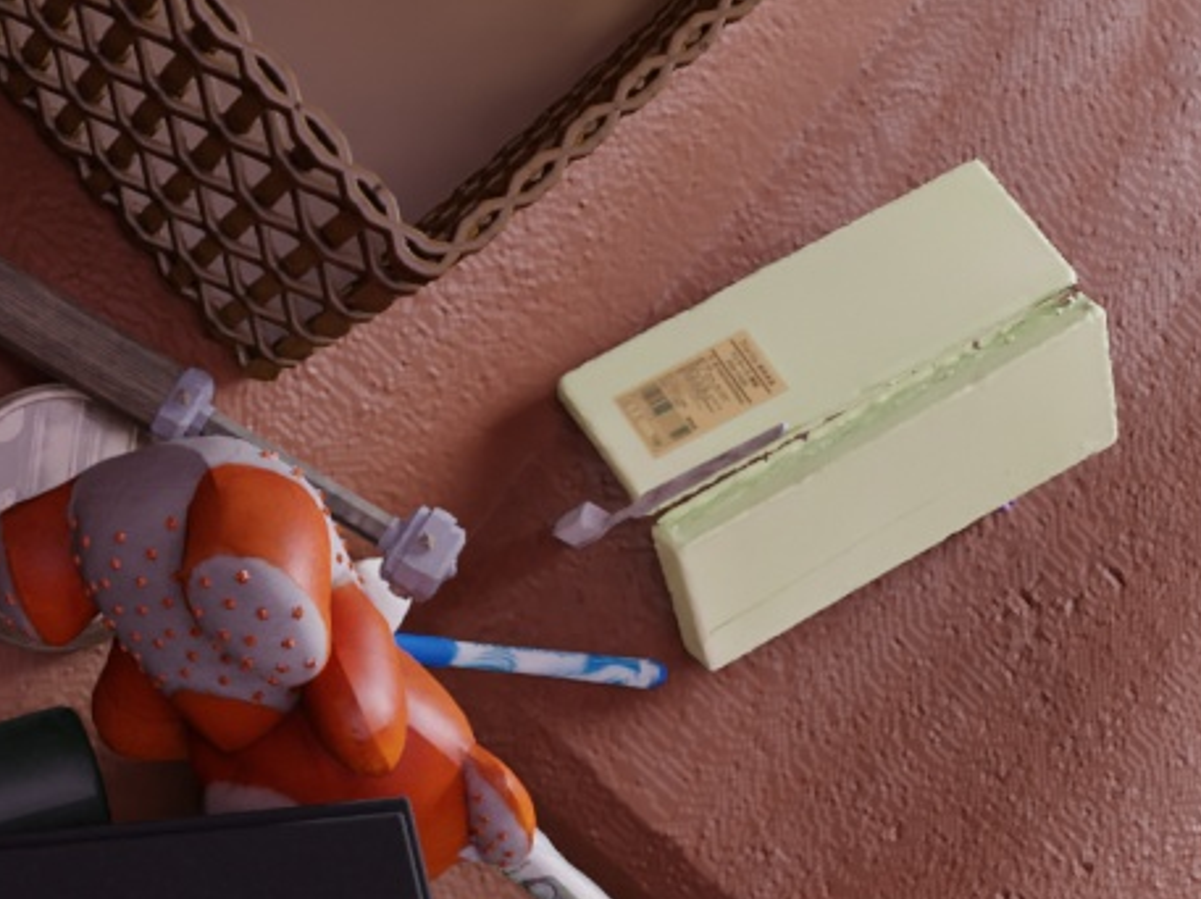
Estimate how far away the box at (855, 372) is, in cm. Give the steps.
Edges: (654, 551), (1101, 308)
Real span parallel to the image plane ≈ 18.7 cm
Apparent span = √((1101 − 654)² + (551 − 308)²) = 509 px
Focal length ≈ 2410 px
Distance from the camera = focal length × real span / apparent span = 2410 × 18.7 / 509 = 88.5 cm
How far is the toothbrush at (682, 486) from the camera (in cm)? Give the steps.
Edges: (554, 538), (788, 435)
Real span parallel to the image plane ≈ 8.6 cm
Apparent span = √((788 − 554)² + (538 − 435)²) = 256 px
Distance from the camera = focal length × real span / apparent span = 2410 × 8.6 / 256 = 81.0 cm
